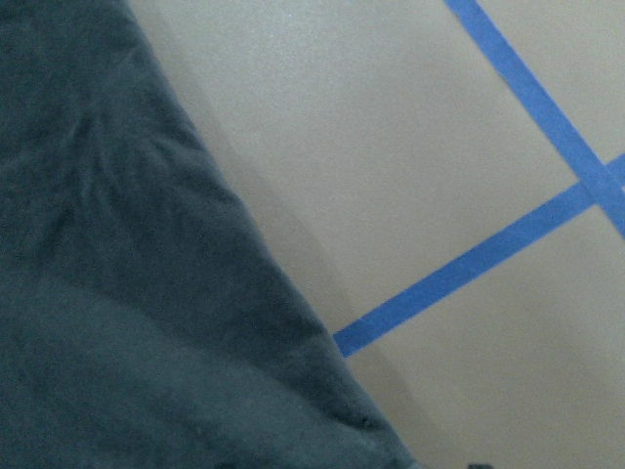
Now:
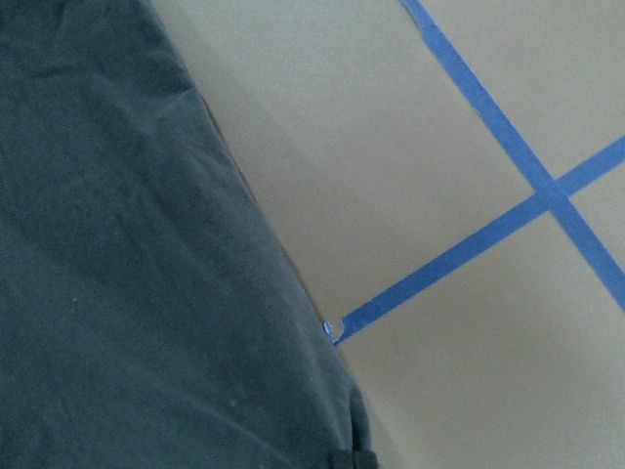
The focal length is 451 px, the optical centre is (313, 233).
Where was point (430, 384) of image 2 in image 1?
[438, 435]
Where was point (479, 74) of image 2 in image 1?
[505, 31]
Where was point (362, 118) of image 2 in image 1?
[356, 83]
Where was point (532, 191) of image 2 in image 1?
[575, 180]
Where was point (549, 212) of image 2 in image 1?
[597, 206]
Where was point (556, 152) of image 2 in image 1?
[605, 130]
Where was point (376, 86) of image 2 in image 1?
[374, 43]
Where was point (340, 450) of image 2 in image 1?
out of view
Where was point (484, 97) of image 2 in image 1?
[512, 59]
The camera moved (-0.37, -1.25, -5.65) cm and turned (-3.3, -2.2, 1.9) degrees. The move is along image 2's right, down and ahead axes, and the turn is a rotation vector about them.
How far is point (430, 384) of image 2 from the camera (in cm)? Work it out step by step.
Same point in image 1: (438, 435)
Lens distortion: small
With the camera's turn undone = (438, 435) rotated by (3.3, 2.2, -1.9) degrees = (460, 402)
Shift in x = 460 - 430 = 30 px
Pixels from centre = 460 - 313 = 147 px
Depth = (focal length · move right - pixels from centre · move ahead) / shift = (451 · (-0.37) - 147 · (-5.65)) / 30 = (-166.87 - (-830.55)) / 30 = 663.68 / 30 = 22.1 cm
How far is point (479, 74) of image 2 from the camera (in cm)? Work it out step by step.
Same point in image 1: (505, 31)
Lens distortion: small
With the camera's turn undone = (505, 31) rotated by (3.3, 2.2, -1.9) degrees = (524, -12)
Shift in y = -12 - 74 = -86 px
Pixels from centre = -12 - 233 = -245 px
Depth = (focal length · move down - pixels from centre · move ahead) / shift = (451 · (-1.25) - (-245) · (-5.65)) / (-86) = (-563.75 - 1384.25) / (-86) = -1948 / (-86) = 22.7 cm
